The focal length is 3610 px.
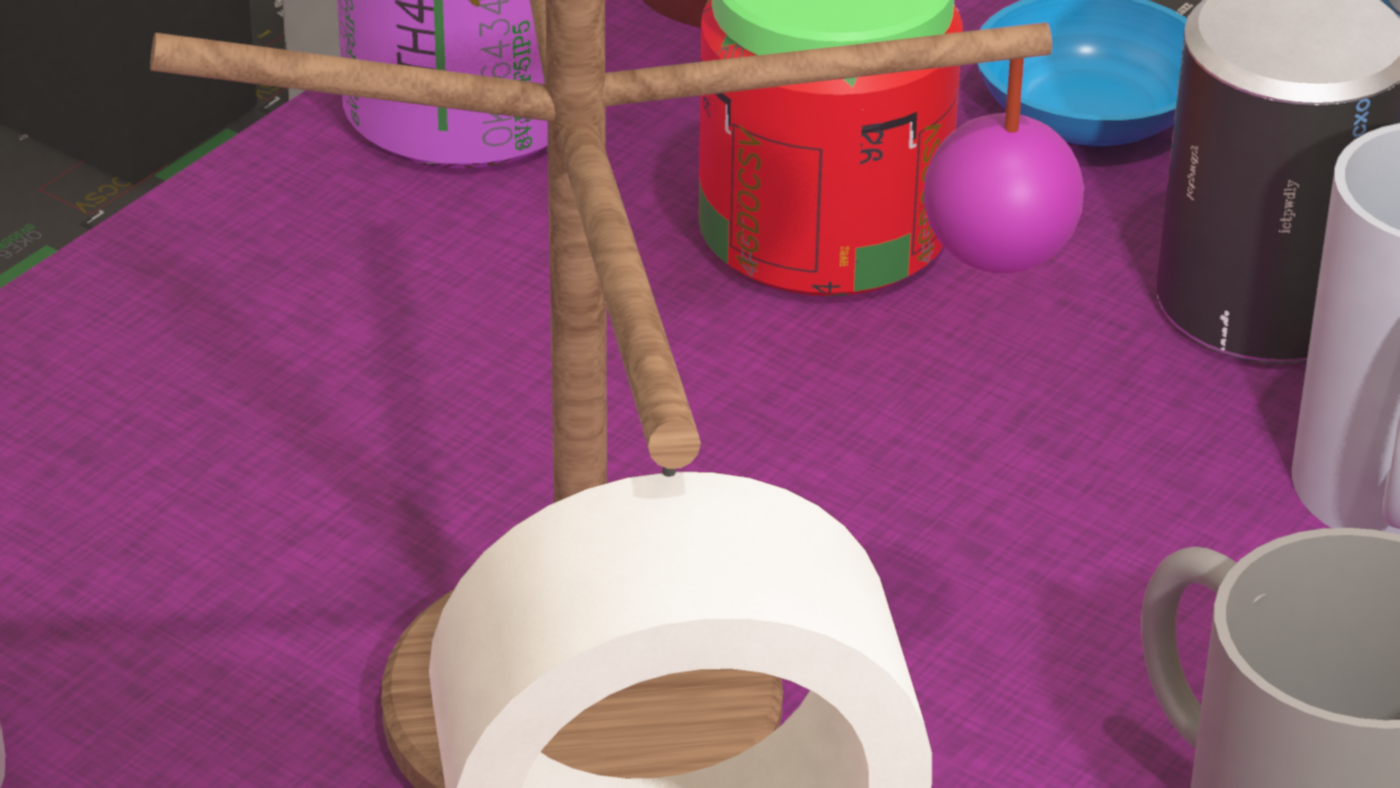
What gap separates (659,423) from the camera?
758 mm

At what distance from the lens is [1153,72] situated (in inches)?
52.24

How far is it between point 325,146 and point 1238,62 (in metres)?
0.342

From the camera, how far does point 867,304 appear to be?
4.013 ft

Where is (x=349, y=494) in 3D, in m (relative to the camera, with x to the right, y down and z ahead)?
(-0.111, 0.032, 1.139)

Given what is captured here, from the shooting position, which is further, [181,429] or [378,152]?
[378,152]

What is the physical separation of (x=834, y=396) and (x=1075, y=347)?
8.6 cm

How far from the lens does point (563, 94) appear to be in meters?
0.920

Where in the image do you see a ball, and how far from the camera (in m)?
[1003,194], 0.946 m

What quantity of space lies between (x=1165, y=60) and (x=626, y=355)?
0.573 m

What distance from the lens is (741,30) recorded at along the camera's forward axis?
3.857 ft

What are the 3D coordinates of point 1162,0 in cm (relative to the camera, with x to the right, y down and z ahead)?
(40.2, -34.2, 313.4)

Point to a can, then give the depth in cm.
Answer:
(1266, 162), 114.8 cm

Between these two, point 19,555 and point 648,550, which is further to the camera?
point 19,555

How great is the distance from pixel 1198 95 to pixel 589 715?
0.292 metres

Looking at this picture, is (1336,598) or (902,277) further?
(902,277)

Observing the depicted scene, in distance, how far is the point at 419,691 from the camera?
1.046 metres

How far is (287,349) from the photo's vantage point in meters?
1.199

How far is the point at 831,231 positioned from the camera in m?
1.203
